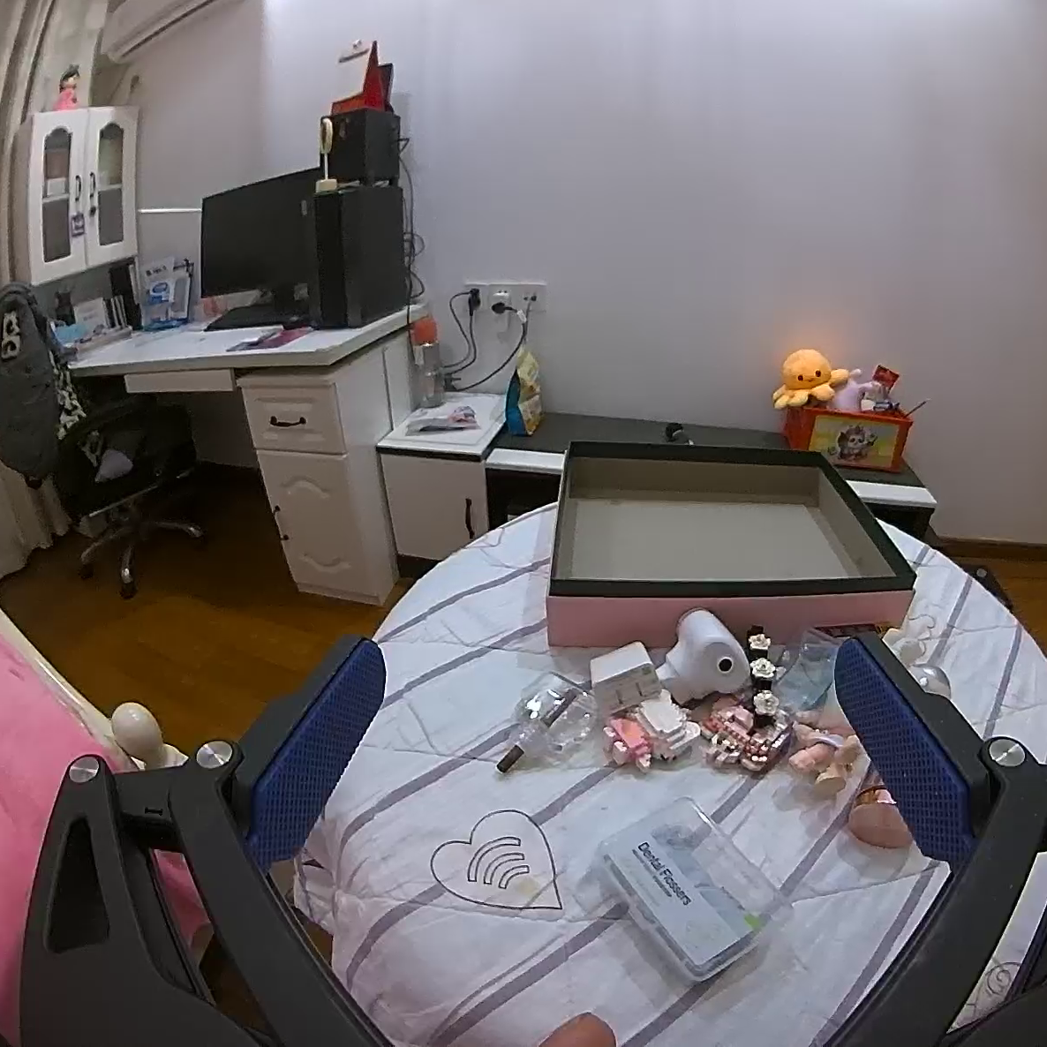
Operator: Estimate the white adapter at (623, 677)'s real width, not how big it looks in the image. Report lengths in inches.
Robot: The white adapter at (623, 677): about 1.6 inches.
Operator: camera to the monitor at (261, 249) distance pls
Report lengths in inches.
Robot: Looks like 52.6 inches.
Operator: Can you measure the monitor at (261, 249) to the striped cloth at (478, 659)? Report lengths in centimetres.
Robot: approx 161.6 centimetres
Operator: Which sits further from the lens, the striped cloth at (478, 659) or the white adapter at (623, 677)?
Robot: The striped cloth is the farther one.
